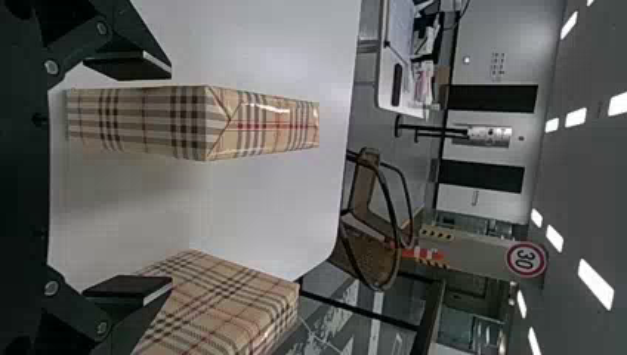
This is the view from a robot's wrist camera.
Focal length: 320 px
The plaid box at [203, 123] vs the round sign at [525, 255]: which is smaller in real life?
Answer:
the plaid box
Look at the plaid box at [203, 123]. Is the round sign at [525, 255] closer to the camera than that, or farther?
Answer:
farther
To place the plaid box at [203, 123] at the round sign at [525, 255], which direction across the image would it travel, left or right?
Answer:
right
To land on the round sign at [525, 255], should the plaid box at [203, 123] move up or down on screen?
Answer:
down
